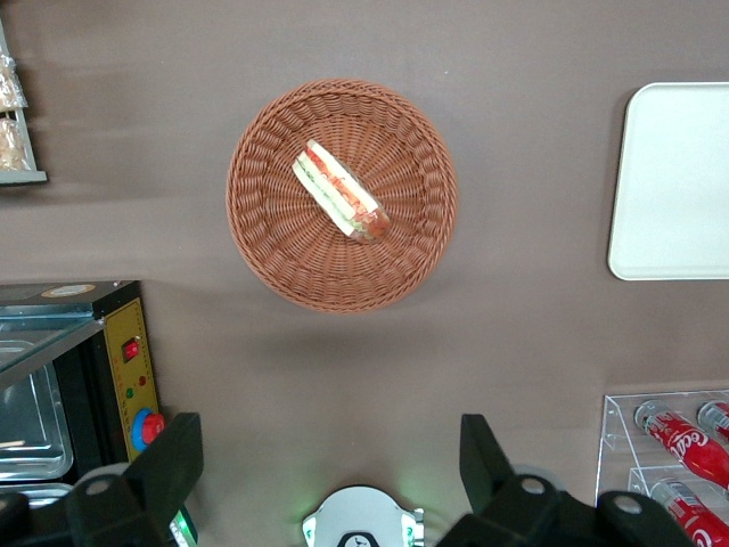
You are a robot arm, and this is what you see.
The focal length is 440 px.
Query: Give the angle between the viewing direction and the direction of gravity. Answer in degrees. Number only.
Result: 13
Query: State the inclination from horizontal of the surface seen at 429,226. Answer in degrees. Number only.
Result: 53
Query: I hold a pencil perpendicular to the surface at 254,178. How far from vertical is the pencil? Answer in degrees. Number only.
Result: 54
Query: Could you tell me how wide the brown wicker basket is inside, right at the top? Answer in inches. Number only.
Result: 11
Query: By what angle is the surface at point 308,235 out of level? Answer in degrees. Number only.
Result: 1
